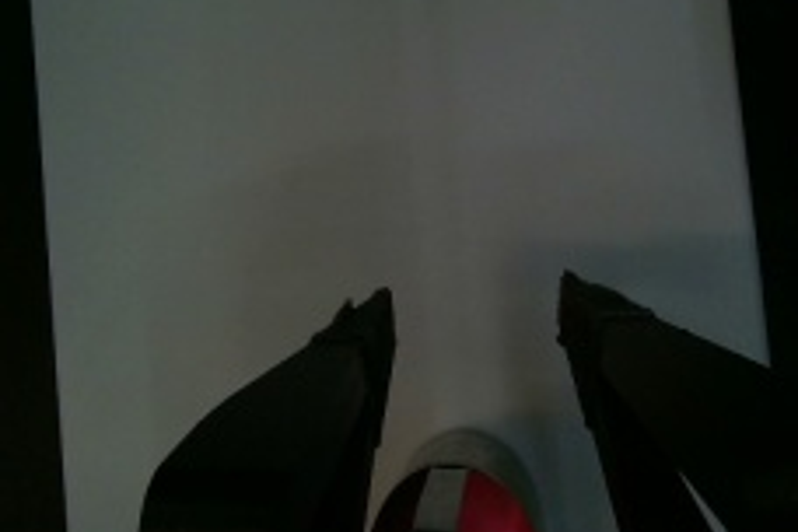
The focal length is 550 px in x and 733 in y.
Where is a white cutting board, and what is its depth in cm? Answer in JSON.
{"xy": [386, 85], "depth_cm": 21.5}
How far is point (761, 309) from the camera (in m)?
0.19
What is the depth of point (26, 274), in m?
0.23
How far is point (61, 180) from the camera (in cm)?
23.3
